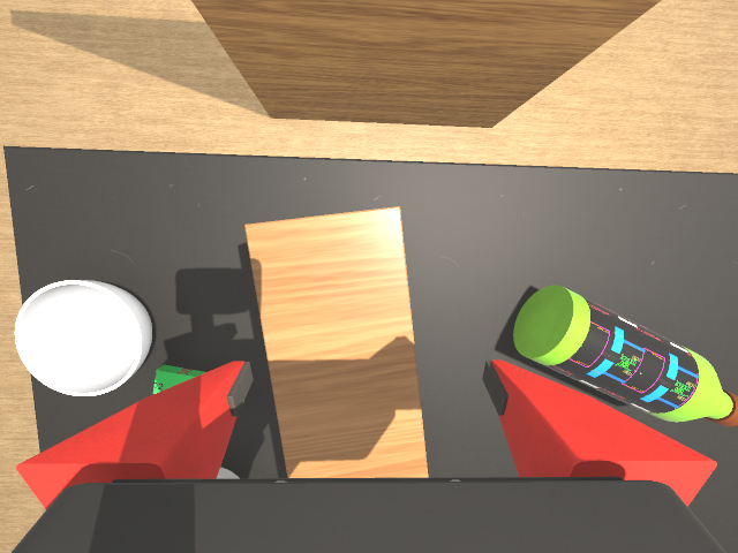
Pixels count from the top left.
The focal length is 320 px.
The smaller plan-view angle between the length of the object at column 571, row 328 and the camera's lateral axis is 25 deg.
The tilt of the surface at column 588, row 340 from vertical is 87 deg.
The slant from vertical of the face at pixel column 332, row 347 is 90 deg.
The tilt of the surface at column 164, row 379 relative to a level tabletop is 1 deg.
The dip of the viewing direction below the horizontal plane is 82 deg.
